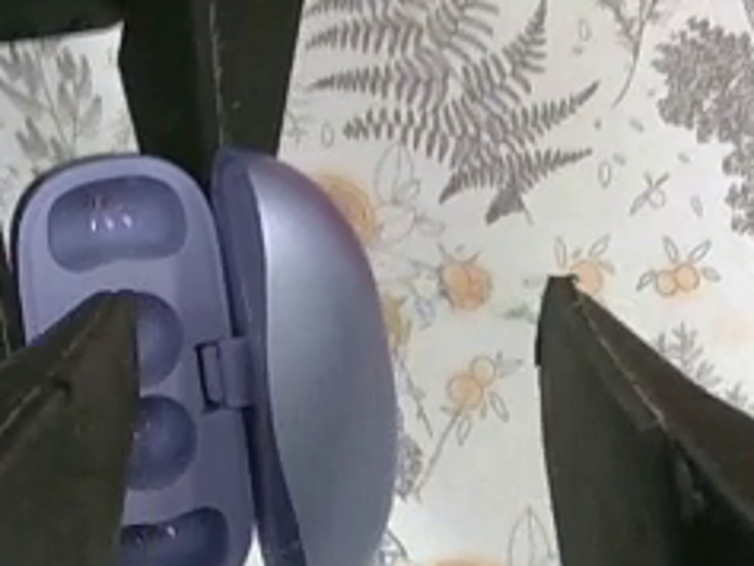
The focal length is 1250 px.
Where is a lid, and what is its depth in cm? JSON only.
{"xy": [303, 294], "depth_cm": 15.7}
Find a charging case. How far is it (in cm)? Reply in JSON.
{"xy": [268, 405], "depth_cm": 15.7}
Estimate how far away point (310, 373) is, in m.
0.16
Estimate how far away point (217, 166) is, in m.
0.17
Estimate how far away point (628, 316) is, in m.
0.45
